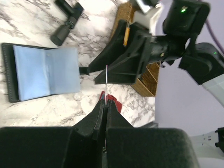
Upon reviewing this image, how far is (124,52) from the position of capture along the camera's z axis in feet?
0.97

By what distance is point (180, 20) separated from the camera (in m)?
0.25

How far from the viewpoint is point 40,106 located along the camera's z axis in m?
0.28

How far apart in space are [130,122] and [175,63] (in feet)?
1.49

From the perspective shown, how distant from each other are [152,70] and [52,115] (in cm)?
55.6

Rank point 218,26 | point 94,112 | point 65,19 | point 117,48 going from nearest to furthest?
point 94,112 → point 117,48 → point 65,19 → point 218,26

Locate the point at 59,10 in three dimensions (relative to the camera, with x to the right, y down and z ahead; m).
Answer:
(-0.125, -0.175, 0.316)

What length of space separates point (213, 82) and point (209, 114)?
1.752 ft

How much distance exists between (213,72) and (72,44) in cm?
31.9

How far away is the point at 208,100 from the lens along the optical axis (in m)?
0.70

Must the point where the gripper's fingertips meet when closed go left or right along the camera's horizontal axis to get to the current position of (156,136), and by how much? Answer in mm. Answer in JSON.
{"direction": "right", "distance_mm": 17}

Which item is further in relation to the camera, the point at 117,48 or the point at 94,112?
the point at 117,48

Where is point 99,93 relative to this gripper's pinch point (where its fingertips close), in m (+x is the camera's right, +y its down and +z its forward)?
(-0.035, 0.005, 0.281)

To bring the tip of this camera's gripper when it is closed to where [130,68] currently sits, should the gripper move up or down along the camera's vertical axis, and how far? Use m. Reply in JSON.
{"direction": "up", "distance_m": 0.051}

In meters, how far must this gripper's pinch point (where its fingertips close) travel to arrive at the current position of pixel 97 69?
0.16

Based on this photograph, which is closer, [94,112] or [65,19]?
[94,112]

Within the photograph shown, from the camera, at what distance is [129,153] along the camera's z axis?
29 millimetres

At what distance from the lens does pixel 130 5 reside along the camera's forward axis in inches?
18.51

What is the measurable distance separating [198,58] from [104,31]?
0.30 meters

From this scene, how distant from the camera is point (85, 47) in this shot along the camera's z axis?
38.4 centimetres

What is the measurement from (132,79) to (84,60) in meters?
0.17

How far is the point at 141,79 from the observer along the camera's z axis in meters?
0.65

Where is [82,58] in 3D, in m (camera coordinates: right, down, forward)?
(-0.084, -0.074, 0.372)

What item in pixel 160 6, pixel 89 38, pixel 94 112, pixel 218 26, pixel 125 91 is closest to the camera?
pixel 94 112

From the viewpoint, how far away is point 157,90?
0.85 m

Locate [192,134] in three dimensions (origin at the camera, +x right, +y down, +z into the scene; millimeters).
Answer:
(432, 265, 737)

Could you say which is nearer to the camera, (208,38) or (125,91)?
(125,91)
